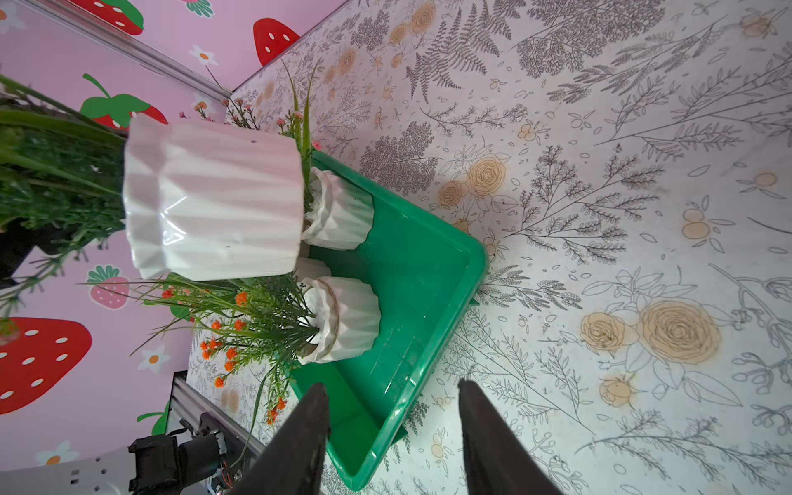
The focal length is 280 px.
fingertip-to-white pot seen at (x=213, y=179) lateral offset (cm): 9.4 to the left
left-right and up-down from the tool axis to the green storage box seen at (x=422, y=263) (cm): 3.3 to the right, then 7.4 down
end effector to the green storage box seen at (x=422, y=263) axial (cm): 21.2
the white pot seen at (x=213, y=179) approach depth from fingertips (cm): 8.0
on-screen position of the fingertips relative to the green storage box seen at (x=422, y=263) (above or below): below
